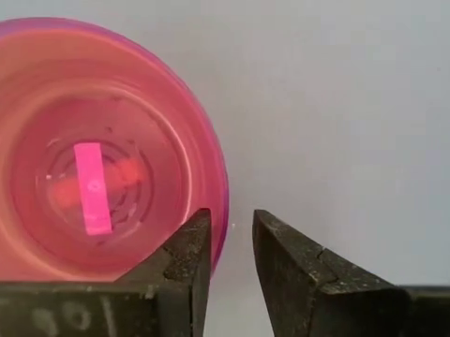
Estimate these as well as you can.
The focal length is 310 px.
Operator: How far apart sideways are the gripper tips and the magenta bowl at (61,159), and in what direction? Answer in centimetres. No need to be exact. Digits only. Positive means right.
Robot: -7
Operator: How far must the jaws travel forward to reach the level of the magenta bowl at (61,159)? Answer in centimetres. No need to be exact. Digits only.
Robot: 3
